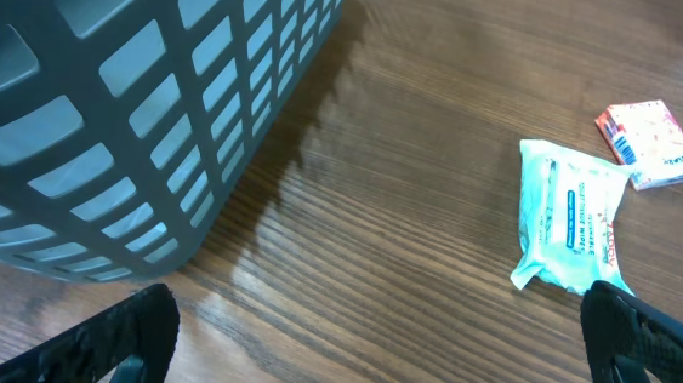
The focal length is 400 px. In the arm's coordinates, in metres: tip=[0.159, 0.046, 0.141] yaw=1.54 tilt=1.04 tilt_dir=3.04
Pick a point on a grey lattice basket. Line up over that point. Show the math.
Grey lattice basket: pixel (158, 39)
Where the gripper would land: (345, 372)
Offset right in the picture: about -0.072 m
Offset up in the picture: about 0.079 m
Picture right, in the arm's axes = (cos(yaw), sin(yaw)) = (cos(1.54), sin(1.54)) = (0.031, 1.000)
Picture up, in the arm's axes = (-sin(yaw), cos(yaw)) = (-1.000, 0.031)
Move = offset right * picture right + offset up * picture up = -0.072 * (0.031, 1.000) + 0.079 * (-1.000, 0.031) = (-0.081, -0.070) m
New position = tip + move = (0.159, 0.046) + (-0.081, -0.070) = (0.078, -0.024) m
Length of the move = sqrt((-0.081)^2 + (-0.070)^2) = 0.107 m
Lined up already (within 0.02 m)? 0.107 >= 0.02, so no
